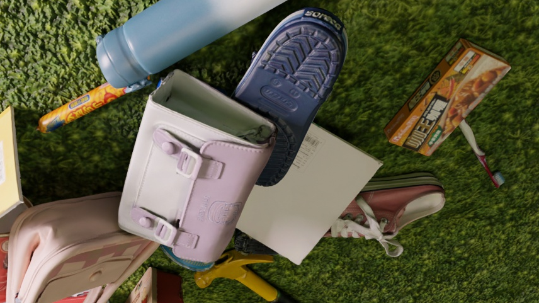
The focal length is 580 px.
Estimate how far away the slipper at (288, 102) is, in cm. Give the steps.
Edge pixels: (342, 23), (256, 182)
Real size parallel to the image plane ~ 21.1 cm
Apparent size = sqrt((342 - 256)**2 + (182 - 23)**2) = 181 px
Depth = focal length * real size / apparent size = 580 * 21.1 / 181 = 67.6 cm
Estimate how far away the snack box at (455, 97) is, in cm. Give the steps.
Edge pixels: (487, 50), (404, 147)
Real size parallel to the image plane ~ 16.4 cm
Apparent size = sqrt((487 - 404)**2 + (147 - 50)**2) = 128 px
Depth = focal length * real size / apparent size = 580 * 16.4 / 128 = 74.3 cm
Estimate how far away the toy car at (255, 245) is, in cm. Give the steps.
Edge pixels: (236, 230), (277, 254)
Real size parallel to the image plane ~ 7.5 cm
Apparent size = sqrt((277 - 236)**2 + (254 - 230)**2) = 48 px
Depth = focal length * real size / apparent size = 580 * 7.5 / 48 = 90.6 cm
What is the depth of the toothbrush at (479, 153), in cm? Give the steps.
Edge pixels: (461, 121), (501, 185)
Real size parallel to the image plane ~ 10.8 cm
Apparent size = sqrt((501 - 461)**2 + (185 - 121)**2) = 75 px
Depth = focal length * real size / apparent size = 580 * 10.8 / 75 = 83.5 cm
